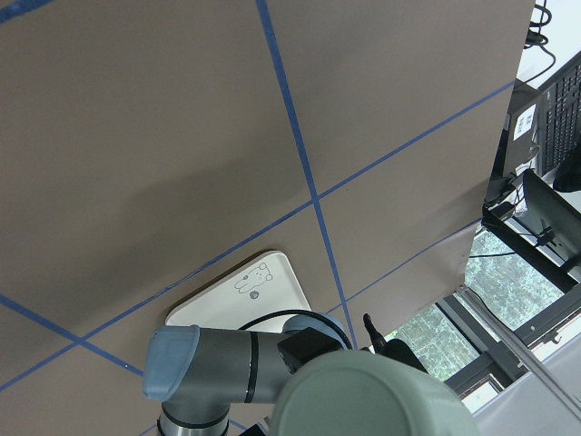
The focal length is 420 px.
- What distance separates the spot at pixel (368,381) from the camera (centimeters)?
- 22.7 centimeters.
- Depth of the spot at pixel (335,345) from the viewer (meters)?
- 0.280 meters.
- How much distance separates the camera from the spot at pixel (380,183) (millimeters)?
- 712 millimeters.
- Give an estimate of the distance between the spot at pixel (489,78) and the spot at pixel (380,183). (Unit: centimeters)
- 23.4 centimeters.
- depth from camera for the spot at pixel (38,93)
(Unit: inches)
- 14.0 inches.
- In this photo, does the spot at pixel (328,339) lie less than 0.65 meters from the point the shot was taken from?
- Yes.
